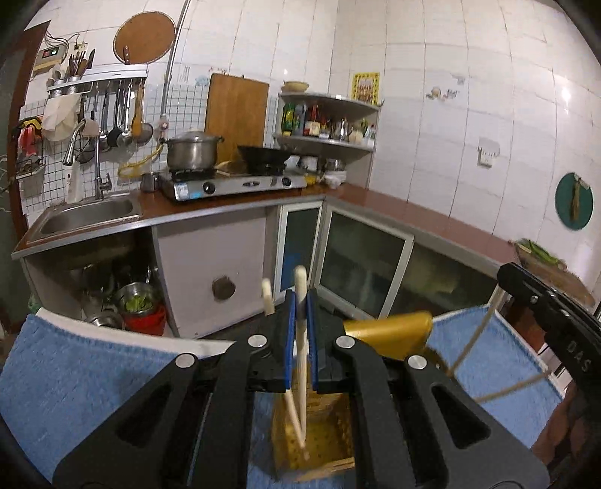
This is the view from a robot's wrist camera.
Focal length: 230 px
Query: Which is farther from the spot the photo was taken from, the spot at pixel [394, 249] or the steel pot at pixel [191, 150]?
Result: the spot at pixel [394, 249]
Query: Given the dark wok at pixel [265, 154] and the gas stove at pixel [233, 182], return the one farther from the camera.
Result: the dark wok
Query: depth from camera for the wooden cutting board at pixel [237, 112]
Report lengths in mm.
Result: 1288 millimetres
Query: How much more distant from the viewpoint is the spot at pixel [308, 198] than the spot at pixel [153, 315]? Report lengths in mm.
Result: 358 millimetres
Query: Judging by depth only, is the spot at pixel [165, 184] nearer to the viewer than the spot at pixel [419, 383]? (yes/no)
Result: no
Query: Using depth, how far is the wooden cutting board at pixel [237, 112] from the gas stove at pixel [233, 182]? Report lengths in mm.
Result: 669 millimetres
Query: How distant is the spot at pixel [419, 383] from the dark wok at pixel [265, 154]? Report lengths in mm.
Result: 1208 millimetres
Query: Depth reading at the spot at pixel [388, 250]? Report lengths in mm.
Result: 1096 millimetres
